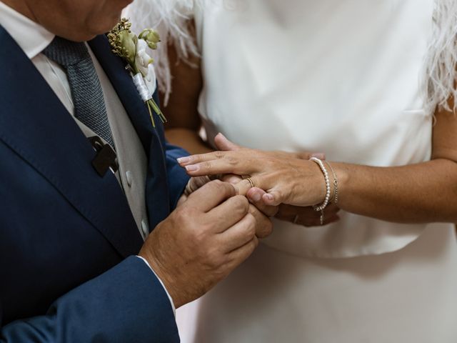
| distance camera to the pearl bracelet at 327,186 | 1172 mm |
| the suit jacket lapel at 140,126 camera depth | 1144 mm |
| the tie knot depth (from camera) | 1019 mm |
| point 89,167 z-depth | 1000 mm |
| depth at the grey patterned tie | 1031 mm |
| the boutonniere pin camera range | 1149 mm |
